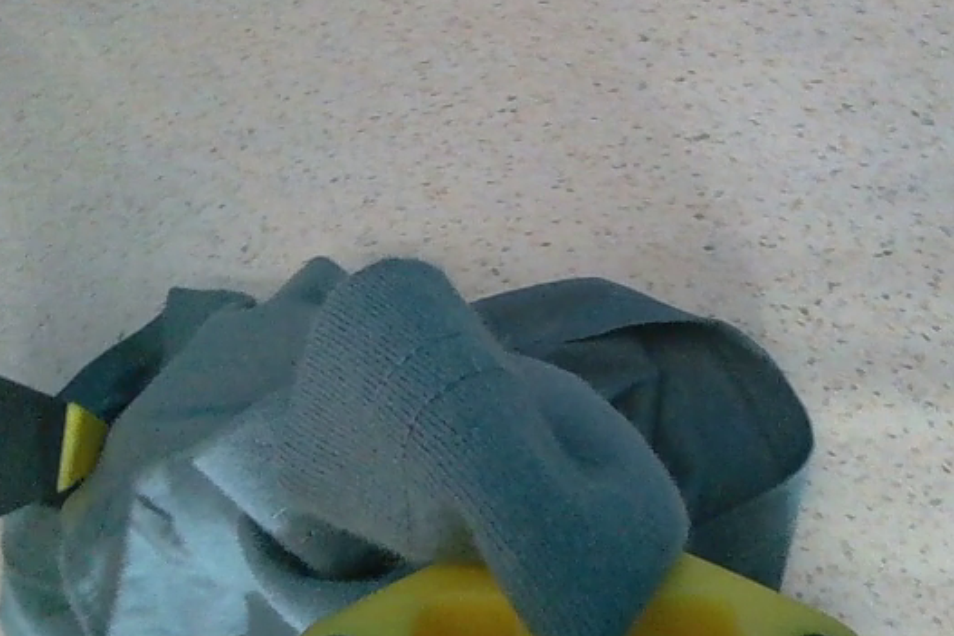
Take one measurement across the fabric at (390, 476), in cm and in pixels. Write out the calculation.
Real size ~ 32.7 cm
Edges: (6, 520), (810, 429)
Size in the image = sqrt((810 - 6)**2 + (520 - 429)**2) = 809 px
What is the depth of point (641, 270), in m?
0.326
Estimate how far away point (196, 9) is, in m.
0.499
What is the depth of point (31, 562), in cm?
28.1
